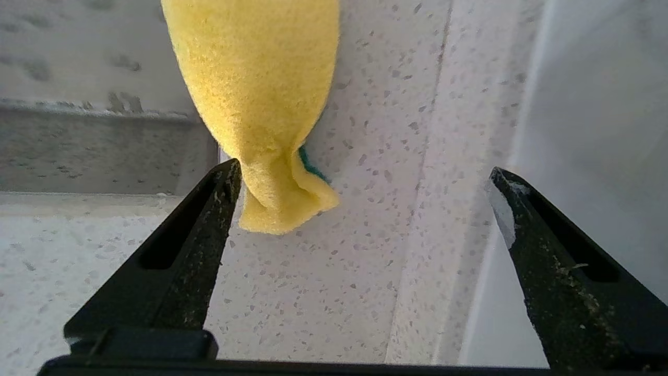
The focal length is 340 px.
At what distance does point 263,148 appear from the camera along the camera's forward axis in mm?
118

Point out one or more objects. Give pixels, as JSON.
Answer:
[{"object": "yellow sponge", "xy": [261, 88]}]

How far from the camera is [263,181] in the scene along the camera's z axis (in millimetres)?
125
